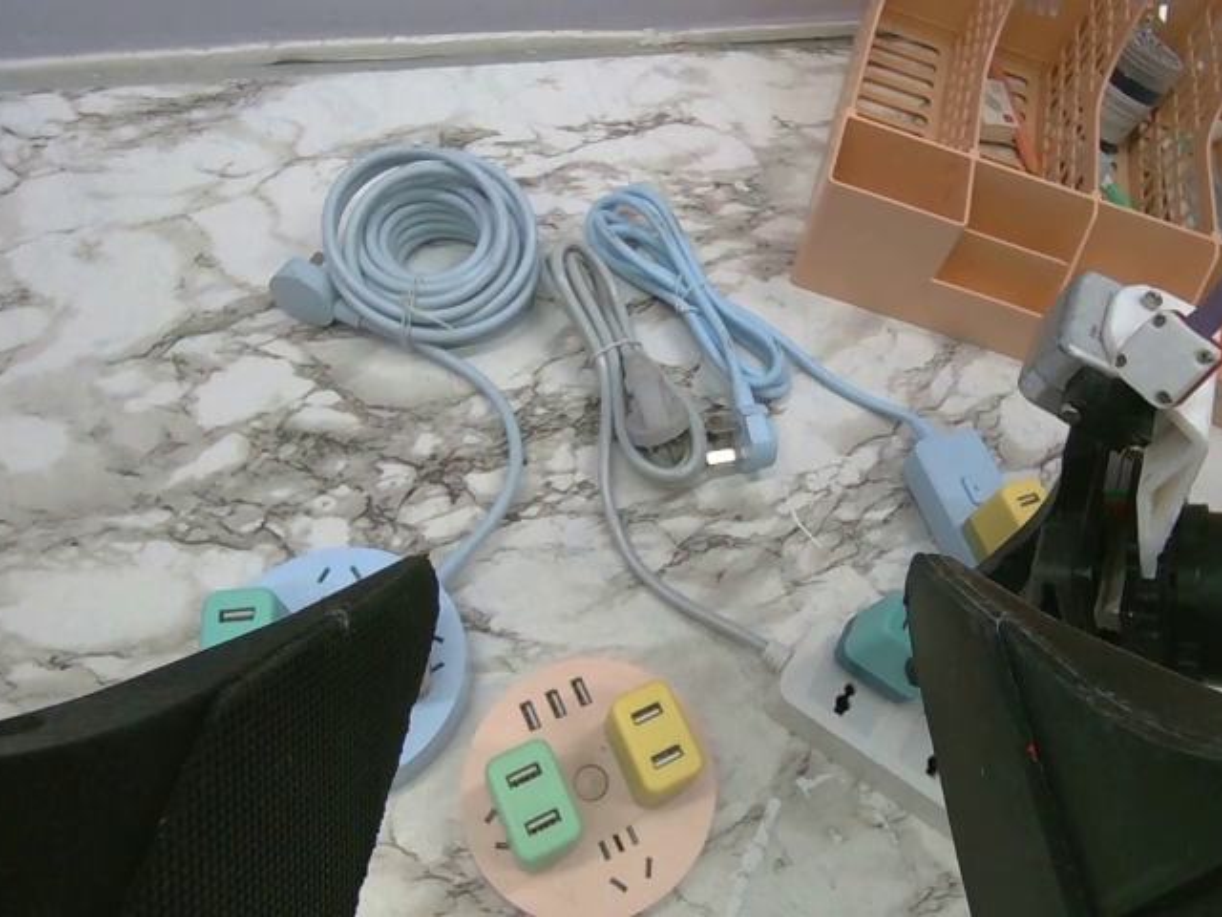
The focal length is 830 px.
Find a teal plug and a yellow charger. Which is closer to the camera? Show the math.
Teal plug: at (235, 606), depth: about 31.3 cm
Yellow charger: at (999, 511), depth: about 40.9 cm
Compare the depths: 31.3 < 40.9
Closer to the camera: teal plug
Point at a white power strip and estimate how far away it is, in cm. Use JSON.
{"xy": [869, 736], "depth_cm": 38.5}
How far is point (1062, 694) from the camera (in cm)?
8.7
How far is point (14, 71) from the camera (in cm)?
50.9
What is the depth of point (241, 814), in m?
0.09
